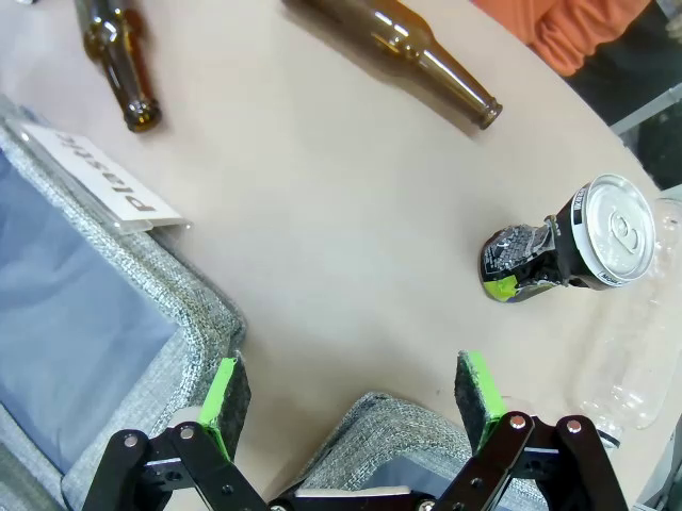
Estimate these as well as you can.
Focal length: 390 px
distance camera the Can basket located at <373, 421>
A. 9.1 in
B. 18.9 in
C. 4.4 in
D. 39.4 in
A

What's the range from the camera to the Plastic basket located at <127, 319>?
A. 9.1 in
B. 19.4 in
A

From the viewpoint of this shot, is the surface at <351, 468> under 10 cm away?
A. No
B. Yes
A

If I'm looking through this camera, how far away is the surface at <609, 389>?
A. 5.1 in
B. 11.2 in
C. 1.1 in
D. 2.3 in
B

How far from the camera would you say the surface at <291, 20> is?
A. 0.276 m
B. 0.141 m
A

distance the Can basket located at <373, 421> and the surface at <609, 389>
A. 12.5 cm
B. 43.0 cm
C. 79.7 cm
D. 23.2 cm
D

